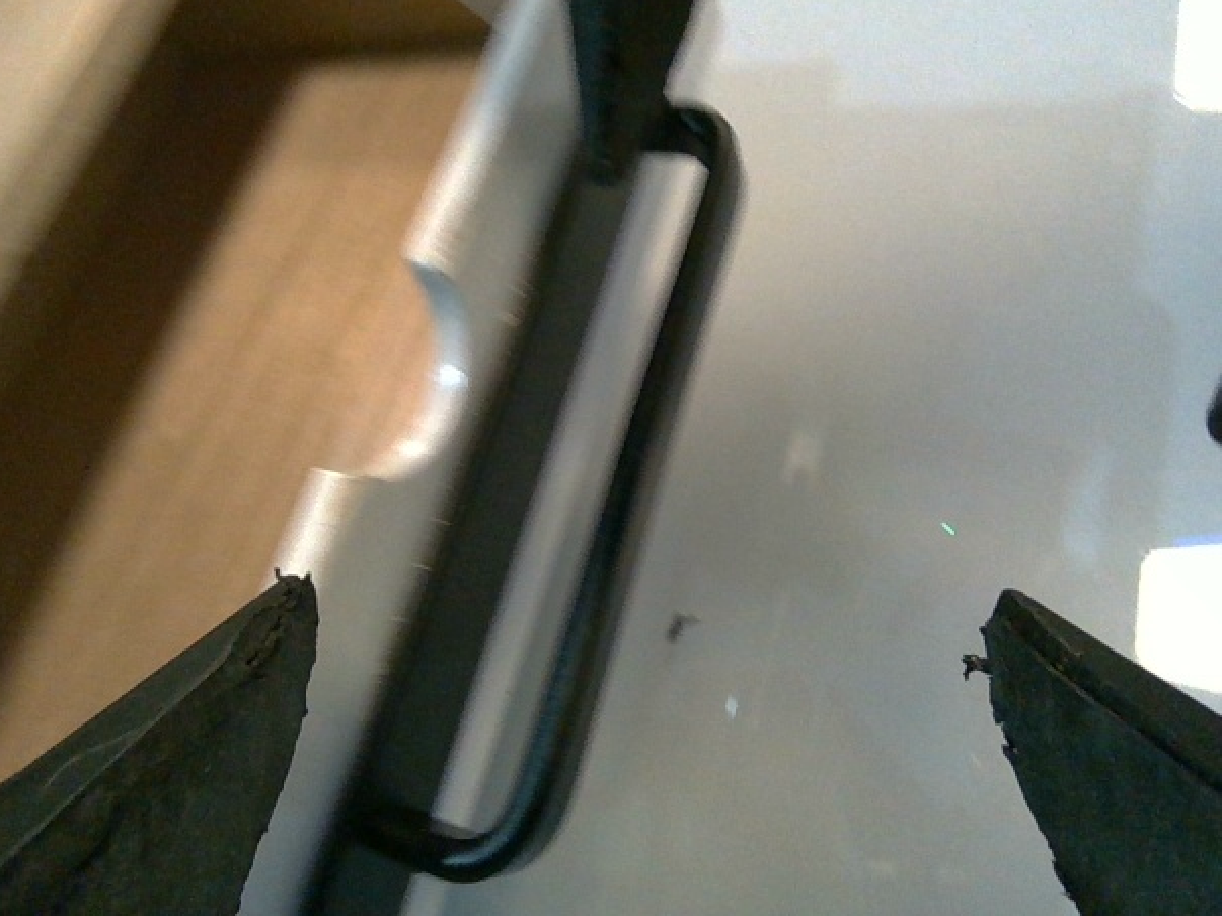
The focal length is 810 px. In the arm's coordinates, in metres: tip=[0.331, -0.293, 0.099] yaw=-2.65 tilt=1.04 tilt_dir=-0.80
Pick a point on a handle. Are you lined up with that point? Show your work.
Handle: pixel (627, 531)
Where the gripper would land if lowered vertically: (843, 756)
Gap right in the picture ≈ -0.012 m
Gap up in the picture ≈ 0.022 m
Picture right, in the arm's axes = (cos(yaw), sin(yaw)) = (cos(-2.65), sin(-2.65)) = (-0.882, -0.472)
Picture up, in the arm's axes = (-sin(yaw), cos(yaw)) = (0.472, -0.882)
Move = gap right * picture right + gap up * picture up = -0.012 * (-0.882, -0.472) + 0.022 * (0.472, -0.882) = (0.021, -0.014) m
New position = tip + move = (0.331, -0.293) + (0.021, -0.014) = (0.352, -0.307) m
Length of the move = sqrt(0.021^2 + (-0.014)^2) = 0.025 m
Lined up (within 0.02 m)? 0.025 >= 0.02, so no
